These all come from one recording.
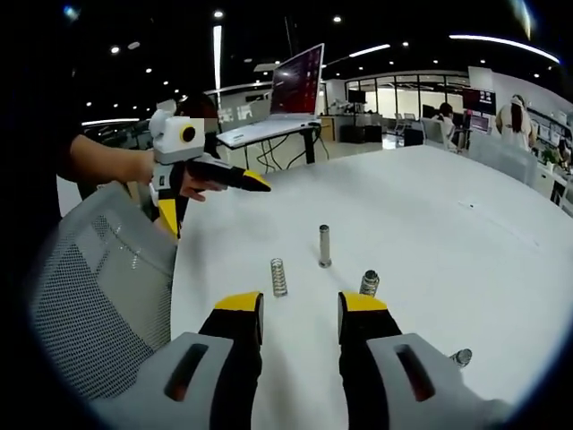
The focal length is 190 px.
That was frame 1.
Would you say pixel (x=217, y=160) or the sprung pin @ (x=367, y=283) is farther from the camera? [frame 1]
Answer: Pixel (x=217, y=160)
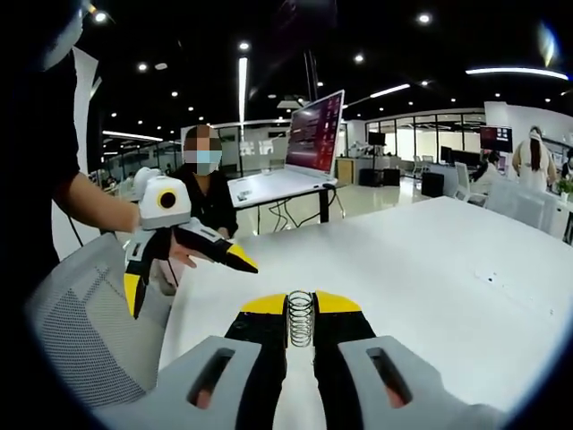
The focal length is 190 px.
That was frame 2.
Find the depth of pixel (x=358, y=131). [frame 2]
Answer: 5.290 metres
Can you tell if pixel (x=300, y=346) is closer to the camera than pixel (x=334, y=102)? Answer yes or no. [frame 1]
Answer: Yes
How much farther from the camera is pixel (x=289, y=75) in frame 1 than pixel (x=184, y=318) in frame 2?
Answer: 0.306 metres
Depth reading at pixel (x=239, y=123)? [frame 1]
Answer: 5.084 metres
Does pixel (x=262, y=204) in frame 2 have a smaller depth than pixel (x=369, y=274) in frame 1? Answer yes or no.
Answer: No
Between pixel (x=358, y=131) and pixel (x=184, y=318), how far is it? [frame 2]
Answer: 6.101 metres
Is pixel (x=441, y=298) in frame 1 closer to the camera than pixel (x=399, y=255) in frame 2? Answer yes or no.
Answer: Yes
